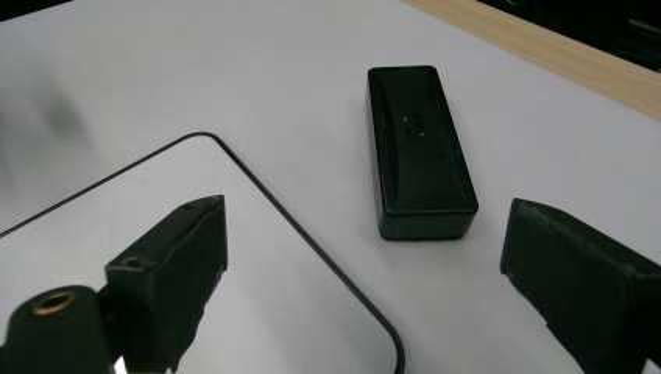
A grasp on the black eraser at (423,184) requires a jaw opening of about 4.9 centimetres.
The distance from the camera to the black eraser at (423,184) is 17.8 centimetres.
